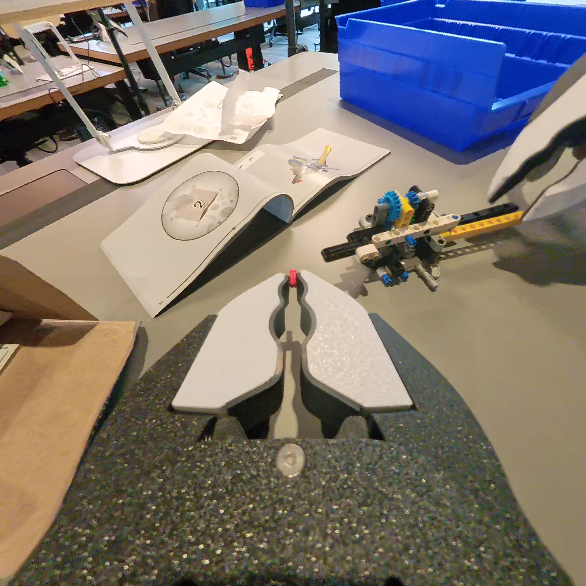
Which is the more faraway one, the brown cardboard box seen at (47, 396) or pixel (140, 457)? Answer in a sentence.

In terms of distance to the camera, between the brown cardboard box seen at (47, 396) and pixel (140, 457) the larger belongs to the brown cardboard box seen at (47, 396).

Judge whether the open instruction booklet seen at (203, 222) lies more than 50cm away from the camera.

Nope

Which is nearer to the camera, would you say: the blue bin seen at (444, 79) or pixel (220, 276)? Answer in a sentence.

When the blue bin seen at (444, 79) and pixel (220, 276) are compared by distance to the camera, the closer is pixel (220, 276).

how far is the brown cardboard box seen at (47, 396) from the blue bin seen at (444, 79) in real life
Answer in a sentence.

The vector from the blue bin seen at (444, 79) to the brown cardboard box seen at (47, 396) has a length of 49cm.

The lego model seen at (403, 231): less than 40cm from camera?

Yep

